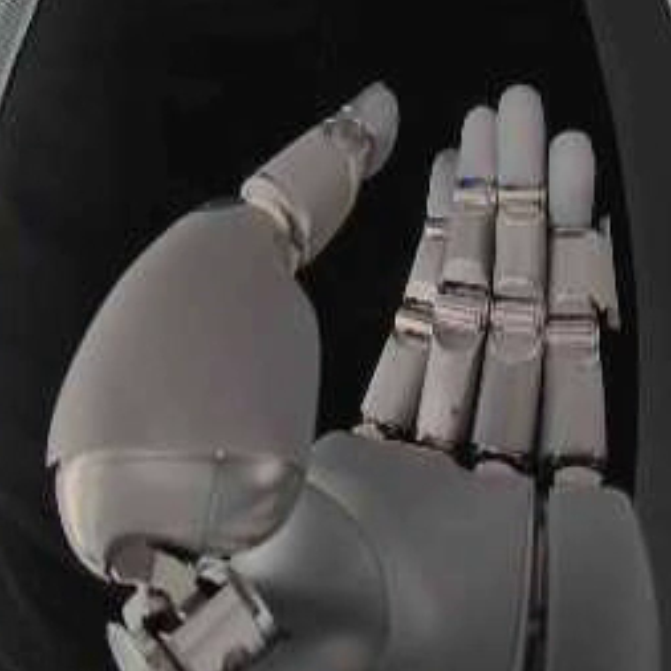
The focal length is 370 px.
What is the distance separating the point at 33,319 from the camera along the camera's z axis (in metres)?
0.820

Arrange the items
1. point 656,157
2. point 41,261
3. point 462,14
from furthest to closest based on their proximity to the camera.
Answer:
point 41,261 → point 462,14 → point 656,157

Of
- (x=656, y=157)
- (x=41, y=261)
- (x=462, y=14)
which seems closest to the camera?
(x=656, y=157)

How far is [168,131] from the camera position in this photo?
28.62 inches

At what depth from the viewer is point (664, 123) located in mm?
227

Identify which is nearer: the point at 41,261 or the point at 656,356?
the point at 656,356

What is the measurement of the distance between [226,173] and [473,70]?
523 millimetres

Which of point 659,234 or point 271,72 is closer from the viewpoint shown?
point 659,234

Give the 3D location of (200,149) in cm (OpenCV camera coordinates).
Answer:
(-29.6, -30.9, 70.5)

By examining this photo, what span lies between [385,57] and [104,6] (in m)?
0.949

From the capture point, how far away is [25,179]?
85.7 cm

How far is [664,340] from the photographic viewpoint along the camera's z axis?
27.1 centimetres

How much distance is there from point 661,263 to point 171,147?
0.881m

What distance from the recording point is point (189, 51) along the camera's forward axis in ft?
2.373

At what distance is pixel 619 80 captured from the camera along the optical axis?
0.284m

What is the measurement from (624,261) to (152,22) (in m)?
1.125

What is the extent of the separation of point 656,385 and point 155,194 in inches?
35.49

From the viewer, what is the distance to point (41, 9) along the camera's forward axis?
91.0cm

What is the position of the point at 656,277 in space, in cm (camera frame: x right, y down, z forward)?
(32.0, -2.7, 27.8)

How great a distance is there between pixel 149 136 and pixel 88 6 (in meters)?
0.628

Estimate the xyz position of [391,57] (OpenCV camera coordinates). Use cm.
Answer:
(11.1, -43.5, 61.9)

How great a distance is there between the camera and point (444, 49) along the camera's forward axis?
59.5cm

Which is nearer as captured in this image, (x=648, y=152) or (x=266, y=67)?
(x=648, y=152)
